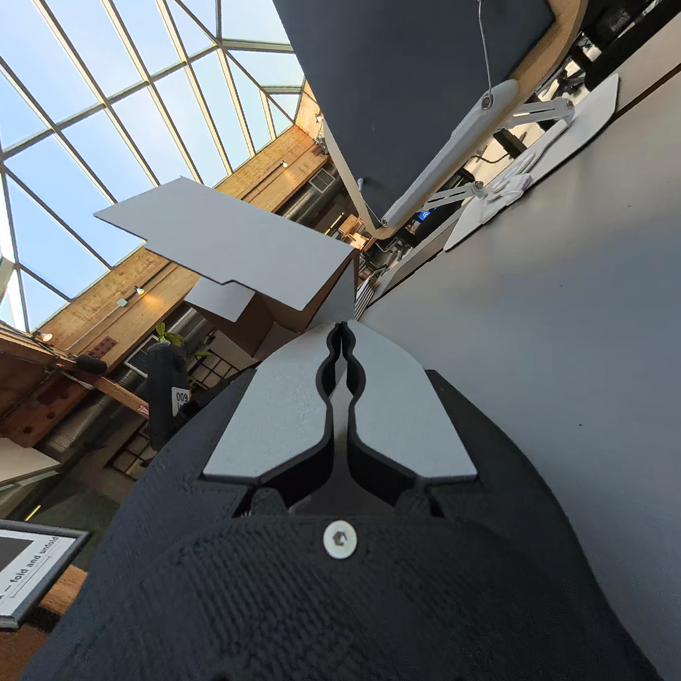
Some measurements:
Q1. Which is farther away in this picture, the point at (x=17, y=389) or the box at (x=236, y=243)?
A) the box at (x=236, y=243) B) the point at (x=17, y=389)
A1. B)

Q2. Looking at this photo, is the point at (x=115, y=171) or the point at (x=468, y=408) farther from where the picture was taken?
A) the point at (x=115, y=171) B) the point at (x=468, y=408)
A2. A)

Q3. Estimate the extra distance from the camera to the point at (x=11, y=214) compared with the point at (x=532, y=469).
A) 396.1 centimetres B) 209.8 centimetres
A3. A)

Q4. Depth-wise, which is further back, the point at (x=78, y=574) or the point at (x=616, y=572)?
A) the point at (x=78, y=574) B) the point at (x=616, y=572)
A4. A)

